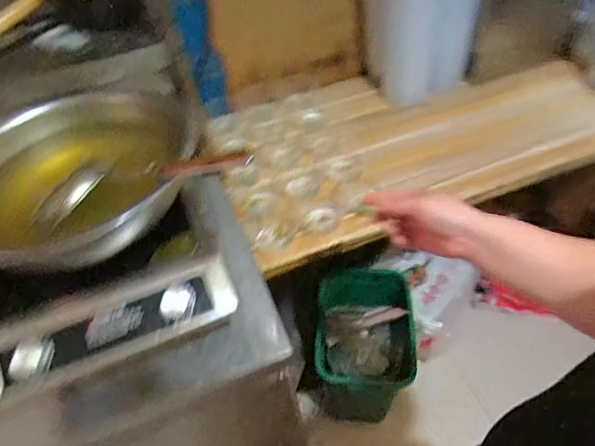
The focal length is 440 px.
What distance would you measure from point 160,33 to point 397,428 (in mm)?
1197

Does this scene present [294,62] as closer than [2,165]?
No

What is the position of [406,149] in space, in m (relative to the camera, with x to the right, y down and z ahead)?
(0.260, -0.175, 1.049)

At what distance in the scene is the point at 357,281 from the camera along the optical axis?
1.257m

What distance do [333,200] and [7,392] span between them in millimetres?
647

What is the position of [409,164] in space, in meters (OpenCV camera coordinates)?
(0.268, -0.141, 1.052)

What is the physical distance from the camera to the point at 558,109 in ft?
3.529

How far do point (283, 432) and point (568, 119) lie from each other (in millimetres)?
1089

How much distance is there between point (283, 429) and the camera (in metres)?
1.209

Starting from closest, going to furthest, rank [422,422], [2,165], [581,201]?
[2,165] → [422,422] → [581,201]

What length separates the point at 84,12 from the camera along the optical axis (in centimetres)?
78.1

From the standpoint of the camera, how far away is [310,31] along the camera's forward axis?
127.1cm

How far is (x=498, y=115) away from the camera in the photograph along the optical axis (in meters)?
1.154

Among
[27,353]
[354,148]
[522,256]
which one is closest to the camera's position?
[522,256]

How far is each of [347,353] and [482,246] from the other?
2.509 ft

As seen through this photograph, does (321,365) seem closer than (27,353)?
No

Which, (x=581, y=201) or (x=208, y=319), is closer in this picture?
(x=208, y=319)

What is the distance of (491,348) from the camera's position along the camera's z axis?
4.406 ft

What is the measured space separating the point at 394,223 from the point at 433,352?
953 mm

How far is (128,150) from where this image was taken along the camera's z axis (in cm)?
77.3

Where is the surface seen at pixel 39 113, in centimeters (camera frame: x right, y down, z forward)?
(-40.7, -17.2, 69.2)

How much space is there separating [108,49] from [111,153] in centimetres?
21.3

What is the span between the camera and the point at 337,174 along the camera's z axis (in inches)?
40.13
